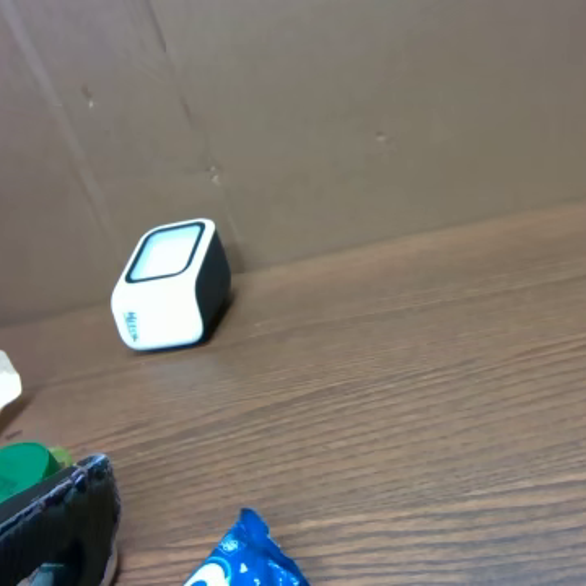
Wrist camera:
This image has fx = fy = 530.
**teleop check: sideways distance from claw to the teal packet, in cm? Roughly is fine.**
left: 6

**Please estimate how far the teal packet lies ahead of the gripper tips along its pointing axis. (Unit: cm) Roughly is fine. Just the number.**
10

